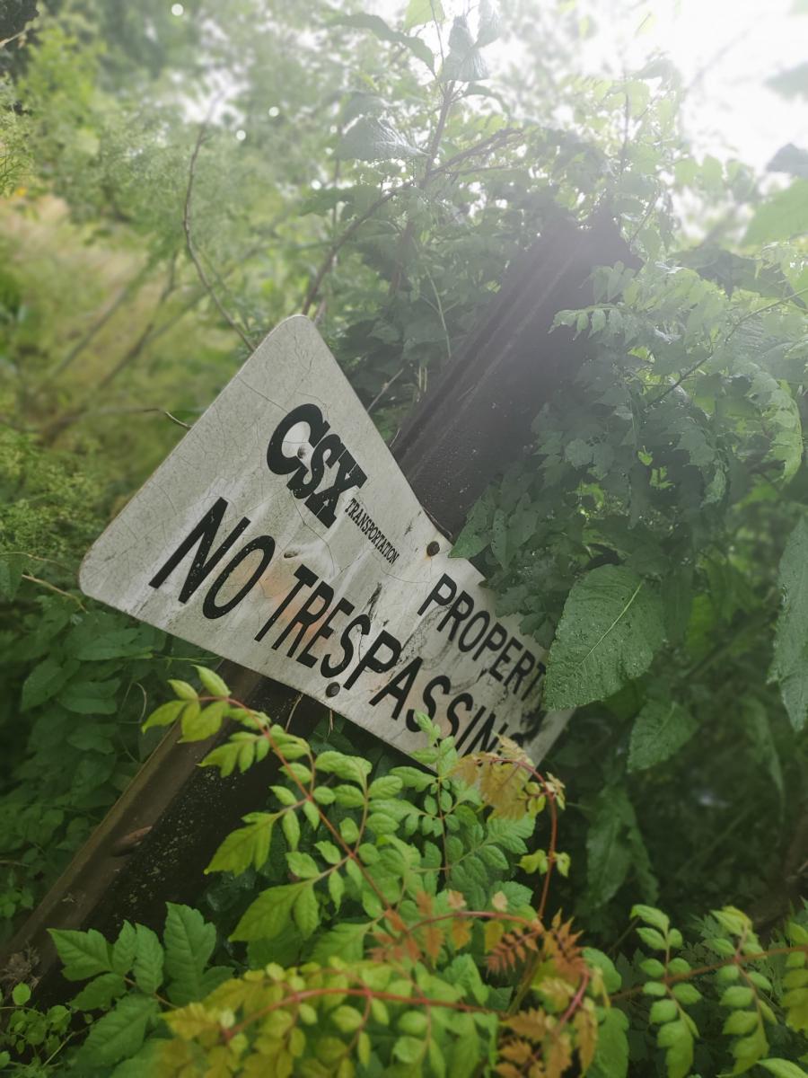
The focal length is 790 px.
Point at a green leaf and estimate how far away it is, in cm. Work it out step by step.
Location: (602, 637)
Edge pixels: (561, 707), (637, 577)
Size in pixels = √((637 − 561)² + (707 − 577)²) = 151 px
Real size ≈ 12.0 cm
Depth = focal length × real size ÷ size in pixels = 790 × 12.0 ÷ 151 = 62.8 cm
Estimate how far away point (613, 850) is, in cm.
79.1
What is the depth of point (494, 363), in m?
0.623
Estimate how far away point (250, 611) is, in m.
0.541
